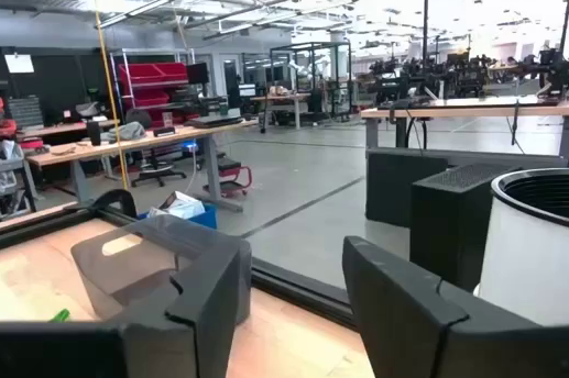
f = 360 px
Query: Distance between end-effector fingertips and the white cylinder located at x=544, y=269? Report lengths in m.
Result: 0.095
